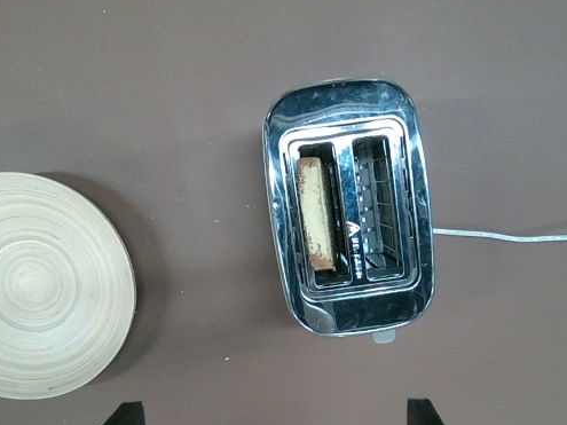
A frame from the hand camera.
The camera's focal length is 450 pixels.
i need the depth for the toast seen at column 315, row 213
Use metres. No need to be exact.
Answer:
0.44 metres
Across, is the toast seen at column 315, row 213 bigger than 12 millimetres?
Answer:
yep
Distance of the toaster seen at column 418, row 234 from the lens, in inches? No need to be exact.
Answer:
17 inches
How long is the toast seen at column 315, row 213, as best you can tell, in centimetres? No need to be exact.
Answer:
11 centimetres
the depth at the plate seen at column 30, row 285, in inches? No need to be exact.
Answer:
24 inches
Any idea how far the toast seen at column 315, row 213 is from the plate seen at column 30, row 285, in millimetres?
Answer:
429 millimetres
